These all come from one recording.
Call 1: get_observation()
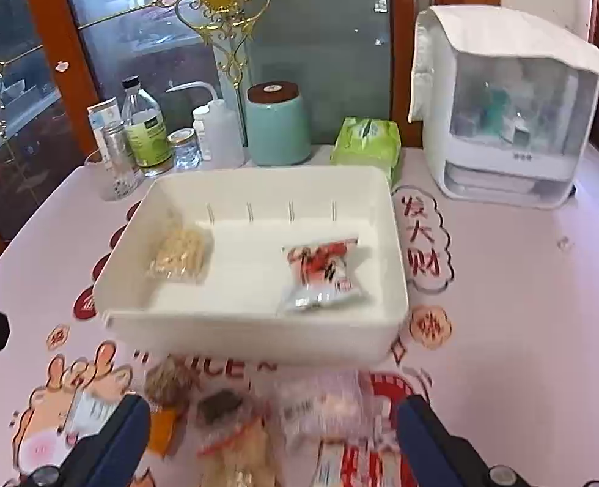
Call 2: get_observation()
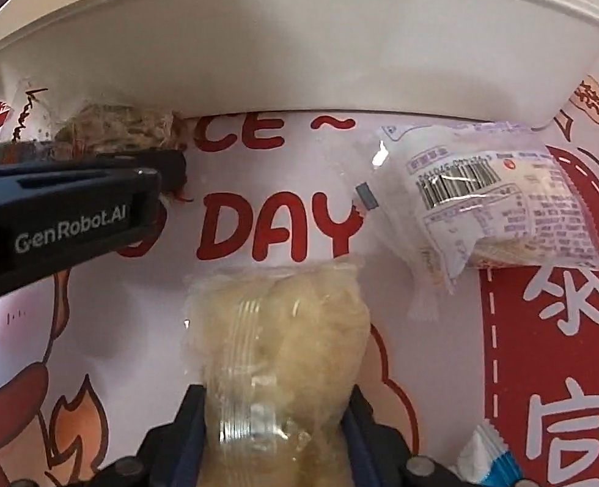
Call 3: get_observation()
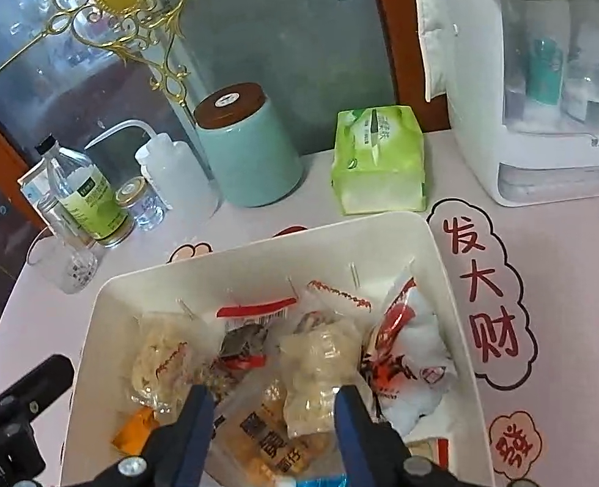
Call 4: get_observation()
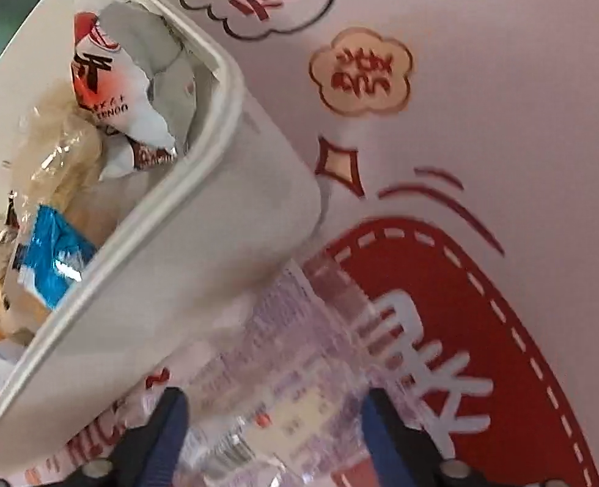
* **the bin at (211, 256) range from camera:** 114mm
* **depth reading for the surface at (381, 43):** 165mm
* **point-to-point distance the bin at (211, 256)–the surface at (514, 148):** 125mm
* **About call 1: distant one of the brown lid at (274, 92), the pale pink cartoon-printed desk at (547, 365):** the brown lid
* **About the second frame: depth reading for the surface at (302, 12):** 121mm
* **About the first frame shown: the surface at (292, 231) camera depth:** 524mm
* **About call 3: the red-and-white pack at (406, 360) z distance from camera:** 228mm
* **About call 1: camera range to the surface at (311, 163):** 665mm
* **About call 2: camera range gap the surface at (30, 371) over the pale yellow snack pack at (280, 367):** 35mm
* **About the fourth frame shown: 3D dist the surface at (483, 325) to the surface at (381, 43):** 137mm
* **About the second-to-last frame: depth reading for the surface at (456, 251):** 362mm
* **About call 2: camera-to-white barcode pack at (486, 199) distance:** 109mm
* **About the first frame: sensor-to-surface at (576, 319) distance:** 382mm
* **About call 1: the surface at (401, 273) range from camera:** 340mm
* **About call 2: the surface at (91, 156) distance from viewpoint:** 137mm
